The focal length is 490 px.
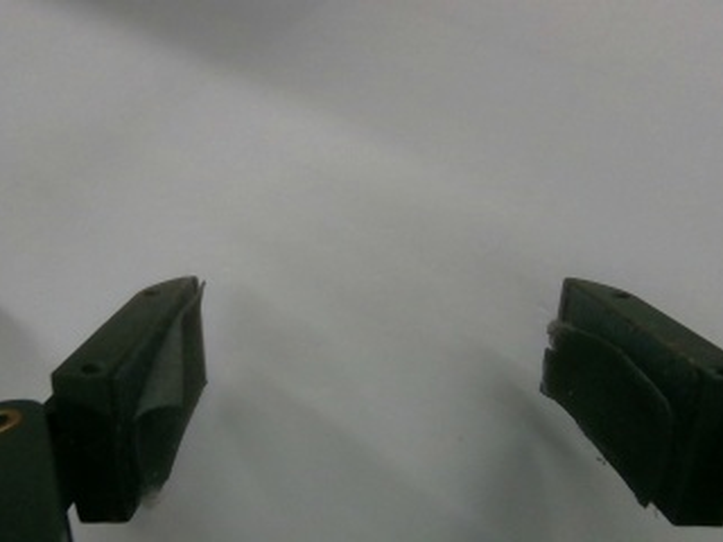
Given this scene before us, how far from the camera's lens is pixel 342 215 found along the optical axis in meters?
0.14

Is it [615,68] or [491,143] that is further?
[615,68]

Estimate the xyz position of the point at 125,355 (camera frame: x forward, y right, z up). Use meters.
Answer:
(0.065, -0.032, -0.012)

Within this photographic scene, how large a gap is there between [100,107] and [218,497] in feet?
0.43

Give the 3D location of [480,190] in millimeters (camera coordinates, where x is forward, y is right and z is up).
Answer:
(151, 36, 24)

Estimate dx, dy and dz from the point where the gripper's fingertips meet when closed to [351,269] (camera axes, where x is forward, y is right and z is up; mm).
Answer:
(21, -5, 7)

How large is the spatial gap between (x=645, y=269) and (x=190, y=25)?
0.581 ft

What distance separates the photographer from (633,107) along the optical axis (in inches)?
6.92

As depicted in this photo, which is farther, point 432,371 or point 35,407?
point 432,371

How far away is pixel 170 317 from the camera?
0.08 metres

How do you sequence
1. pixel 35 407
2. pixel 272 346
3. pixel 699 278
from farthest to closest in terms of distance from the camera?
pixel 699 278
pixel 272 346
pixel 35 407

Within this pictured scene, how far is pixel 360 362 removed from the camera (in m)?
0.12

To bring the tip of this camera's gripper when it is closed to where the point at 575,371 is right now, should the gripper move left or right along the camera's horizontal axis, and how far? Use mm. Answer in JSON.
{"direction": "right", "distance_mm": 36}

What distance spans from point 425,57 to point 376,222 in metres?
0.08

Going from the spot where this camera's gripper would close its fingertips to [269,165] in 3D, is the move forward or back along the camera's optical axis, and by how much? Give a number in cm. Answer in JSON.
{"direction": "forward", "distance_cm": 3.7}

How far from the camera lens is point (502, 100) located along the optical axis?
0.17m

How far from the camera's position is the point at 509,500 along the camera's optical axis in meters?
0.11

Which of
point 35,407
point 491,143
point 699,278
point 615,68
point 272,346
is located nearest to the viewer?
point 35,407

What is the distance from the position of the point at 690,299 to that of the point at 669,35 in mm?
124

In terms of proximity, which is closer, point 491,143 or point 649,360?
point 649,360

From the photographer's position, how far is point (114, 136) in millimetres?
152

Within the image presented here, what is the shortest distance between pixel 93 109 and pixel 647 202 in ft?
0.59

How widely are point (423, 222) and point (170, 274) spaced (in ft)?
0.24

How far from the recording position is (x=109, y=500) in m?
0.06

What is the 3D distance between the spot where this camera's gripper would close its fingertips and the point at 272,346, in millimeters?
28

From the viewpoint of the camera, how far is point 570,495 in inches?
4.29

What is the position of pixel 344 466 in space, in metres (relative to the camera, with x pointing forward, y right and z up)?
(0.108, -0.004, -0.043)
